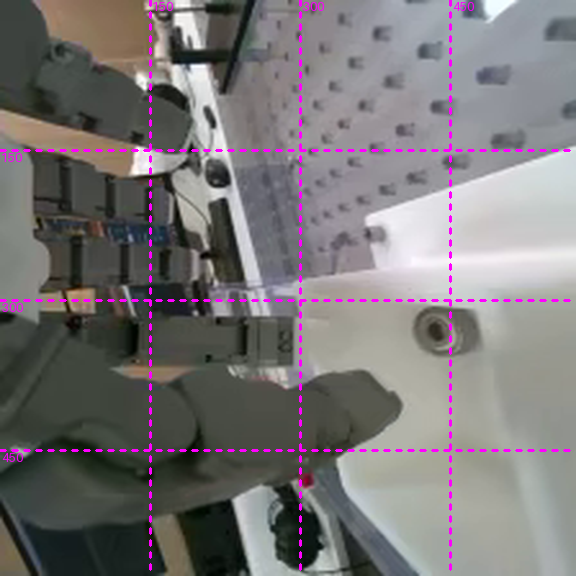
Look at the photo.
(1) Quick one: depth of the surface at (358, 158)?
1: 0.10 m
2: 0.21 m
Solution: 2
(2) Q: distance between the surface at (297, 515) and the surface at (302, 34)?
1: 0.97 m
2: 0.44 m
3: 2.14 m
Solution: 1
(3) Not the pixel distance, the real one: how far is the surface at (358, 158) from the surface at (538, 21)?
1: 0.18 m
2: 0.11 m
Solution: 2
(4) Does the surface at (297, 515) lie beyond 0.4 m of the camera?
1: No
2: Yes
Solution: 2
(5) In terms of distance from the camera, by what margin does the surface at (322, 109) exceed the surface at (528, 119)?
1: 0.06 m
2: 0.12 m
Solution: 2
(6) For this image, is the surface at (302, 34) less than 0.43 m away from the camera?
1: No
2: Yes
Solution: 2
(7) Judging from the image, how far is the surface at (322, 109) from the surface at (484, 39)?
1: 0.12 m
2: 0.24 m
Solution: 1
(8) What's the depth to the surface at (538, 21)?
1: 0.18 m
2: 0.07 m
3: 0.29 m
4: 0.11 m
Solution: 4
